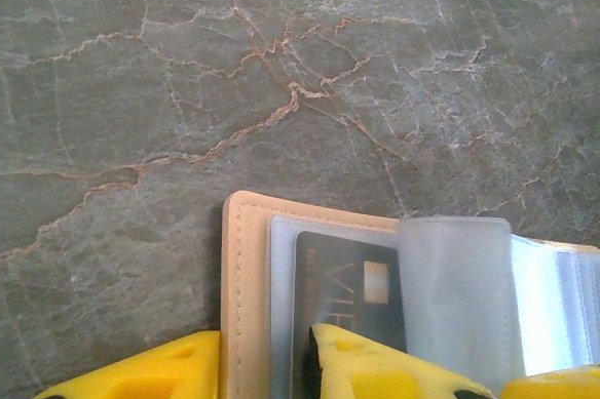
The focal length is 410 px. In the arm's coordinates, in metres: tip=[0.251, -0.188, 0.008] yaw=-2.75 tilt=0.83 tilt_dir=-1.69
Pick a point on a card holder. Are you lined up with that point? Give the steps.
Card holder: at (246, 290)
Going straight down, the gripper lands at: (271, 348)
Offset right in the picture ≈ -0.006 m
Offset up in the picture ≈ 0.013 m
Picture right, in the arm's axes = (cos(yaw), sin(yaw)) = (cos(-2.75), sin(-2.75)) = (-0.924, -0.382)
Picture up, in the arm's axes = (-sin(yaw), cos(yaw)) = (0.382, -0.924)
Move = offset right * picture right + offset up * picture up = -0.006 * (-0.924, -0.382) + 0.013 * (0.382, -0.924) = (0.011, -0.010) m
Goal = tip + move = (0.251, -0.188) + (0.011, -0.010) = (0.262, -0.198) m
Length of the move = sqrt(0.011^2 + (-0.010)^2) = 0.015 m
Lined up (within 0.02 m)? 0.015 < 0.02, so yes
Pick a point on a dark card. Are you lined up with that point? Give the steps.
Dark card: at (348, 290)
Going straight down, the gripper lands at: (271, 348)
Offset right in the picture ≈ 0.021 m
Offset up in the picture ≈ 0.013 m
Picture right, in the arm's axes = (cos(yaw), sin(yaw)) = (cos(-2.75), sin(-2.75)) = (-0.924, -0.382)
Picture up, in the arm's axes = (-sin(yaw), cos(yaw)) = (0.382, -0.924)
Move = offset right * picture right + offset up * picture up = 0.021 * (-0.924, -0.382) + 0.013 * (0.382, -0.924) = (-0.014, -0.020) m
Goal = tip + move = (0.251, -0.188) + (-0.014, -0.020) = (0.237, -0.208) m
Length of the move = sqrt((-0.014)^2 + (-0.020)^2) = 0.024 m
Lined up (within 0.02 m)? 0.024 >= 0.02, so no
